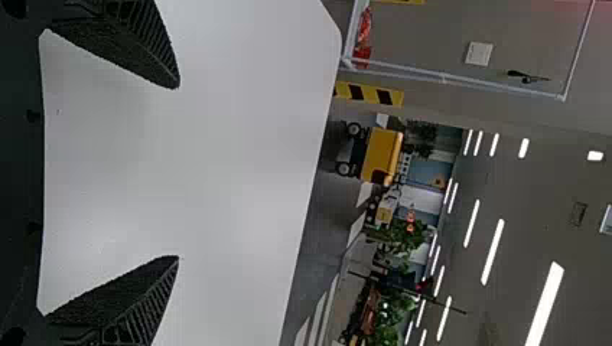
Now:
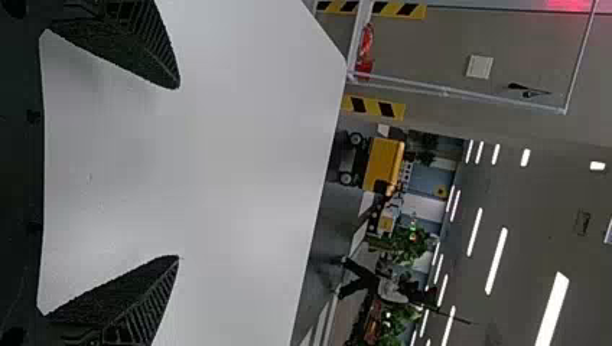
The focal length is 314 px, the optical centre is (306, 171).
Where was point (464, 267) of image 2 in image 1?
[460, 258]
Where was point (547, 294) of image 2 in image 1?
[542, 283]
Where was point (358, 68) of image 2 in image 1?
[356, 54]
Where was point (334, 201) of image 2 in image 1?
[331, 191]
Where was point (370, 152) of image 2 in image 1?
[368, 142]
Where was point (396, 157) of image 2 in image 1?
[394, 148]
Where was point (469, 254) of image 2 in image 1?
[466, 245]
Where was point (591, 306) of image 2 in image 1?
[584, 294]
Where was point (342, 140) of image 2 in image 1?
[340, 130]
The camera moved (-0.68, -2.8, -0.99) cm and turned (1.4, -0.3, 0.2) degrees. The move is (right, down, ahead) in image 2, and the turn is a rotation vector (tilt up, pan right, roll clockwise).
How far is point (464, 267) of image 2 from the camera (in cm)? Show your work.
Match in image 1: (460, 258)
Lens distortion: small
Without the rotation = (460, 258) rotated by (-1.4, 0.3, -0.2) degrees = (463, 266)
Disparity in x = 463 − 464 = -1 px, too small to triangulate
Depth by eye ≈ 817.5 cm
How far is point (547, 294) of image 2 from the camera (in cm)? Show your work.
Match in image 1: (542, 283)
Lens distortion: small
Without the rotation = (542, 283) rotated by (-1.4, 0.3, -0.2) degrees = (547, 291)
Disparity in y = 291 − 294 = -3 px, too small to triangulate
Depth by eye ≈ 365.7 cm
